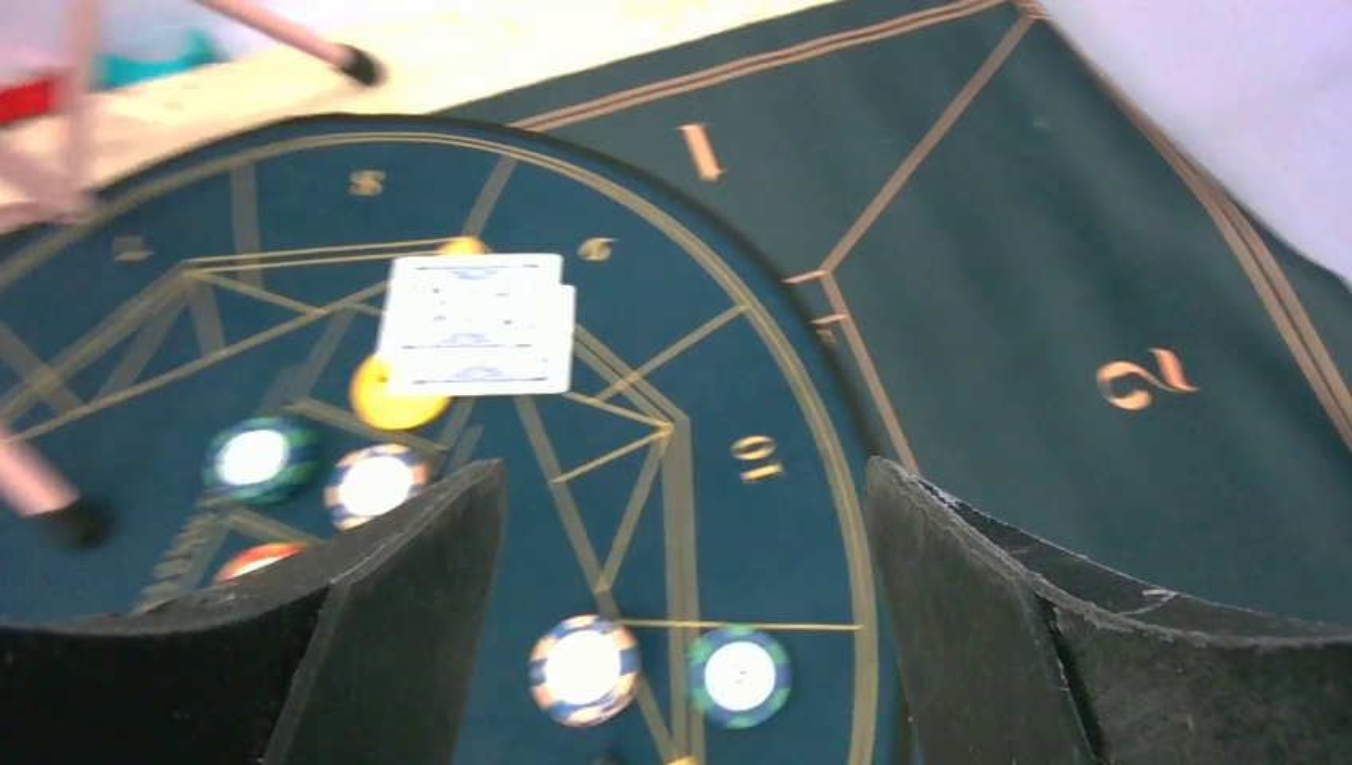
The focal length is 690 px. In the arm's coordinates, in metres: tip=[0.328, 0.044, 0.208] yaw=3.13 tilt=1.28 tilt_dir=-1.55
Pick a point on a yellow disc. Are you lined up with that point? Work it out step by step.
Yellow disc: pixel (396, 413)
Going straight down, the gripper lands at: (720, 628)
Error right in the picture ≈ -0.162 m
Error up in the picture ≈ 0.104 m
Picture right, in the arm's axes = (cos(yaw), sin(yaw)) = (cos(3.13), sin(3.13)) = (-1.000, 0.012)
Picture up, in the arm's axes = (-sin(yaw), cos(yaw)) = (-0.012, -1.000)
Move = error right · picture right + error up · picture up = -0.162 · (-1.000, 0.012) + 0.104 · (-0.012, -1.000) = (0.161, -0.106) m
Goal = tip + move = (0.328, 0.044) + (0.161, -0.106) = (0.489, -0.062) m
Length of the move = √(0.161² + (-0.106)²) = 0.193 m
Lined up (within 0.02 m)? 0.193 ≥ 0.02, so no
